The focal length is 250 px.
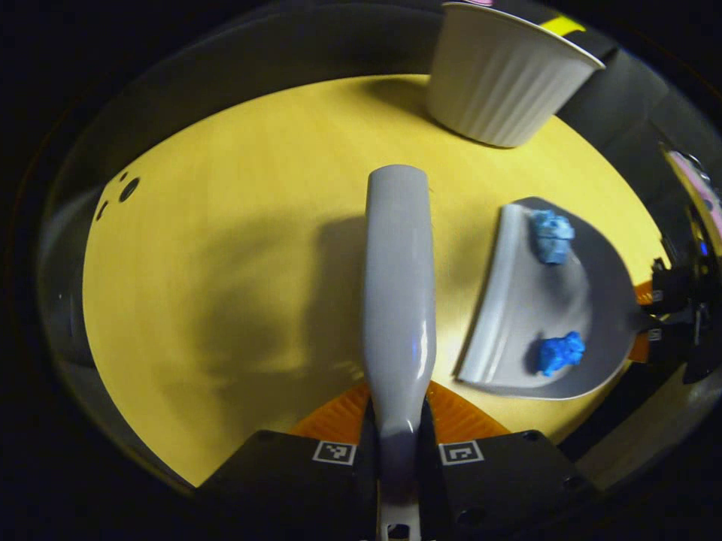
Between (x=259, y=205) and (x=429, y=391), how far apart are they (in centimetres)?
20.8

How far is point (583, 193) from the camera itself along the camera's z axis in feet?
0.683

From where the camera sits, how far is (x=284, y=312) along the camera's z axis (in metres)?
0.174

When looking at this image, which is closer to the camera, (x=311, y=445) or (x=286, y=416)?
(x=311, y=445)

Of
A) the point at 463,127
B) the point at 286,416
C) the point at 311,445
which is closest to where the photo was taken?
the point at 311,445

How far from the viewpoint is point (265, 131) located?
0.228 meters

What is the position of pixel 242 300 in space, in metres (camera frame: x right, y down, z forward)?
(-0.096, 0.026, 0.176)

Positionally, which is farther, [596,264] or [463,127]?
[463,127]

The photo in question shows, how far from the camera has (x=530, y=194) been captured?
0.205 meters

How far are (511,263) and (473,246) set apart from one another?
3.9 centimetres

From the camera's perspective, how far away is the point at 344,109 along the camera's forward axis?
242mm

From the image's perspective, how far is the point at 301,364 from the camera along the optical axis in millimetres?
163

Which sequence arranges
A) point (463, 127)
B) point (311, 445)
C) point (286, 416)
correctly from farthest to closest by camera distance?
point (463, 127)
point (286, 416)
point (311, 445)

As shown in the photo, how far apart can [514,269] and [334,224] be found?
0.162 m

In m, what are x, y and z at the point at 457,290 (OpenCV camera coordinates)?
(0.076, 0.018, 0.179)

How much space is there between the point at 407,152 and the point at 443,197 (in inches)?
2.76

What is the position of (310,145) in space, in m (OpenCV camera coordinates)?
(-0.058, -0.150, 0.221)

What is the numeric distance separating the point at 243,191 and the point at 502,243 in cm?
24.8

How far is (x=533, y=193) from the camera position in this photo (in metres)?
0.206

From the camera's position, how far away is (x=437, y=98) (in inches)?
8.11

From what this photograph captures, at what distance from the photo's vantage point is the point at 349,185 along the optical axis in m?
0.206

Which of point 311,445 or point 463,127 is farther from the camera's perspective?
point 463,127

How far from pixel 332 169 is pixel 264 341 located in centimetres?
18.1
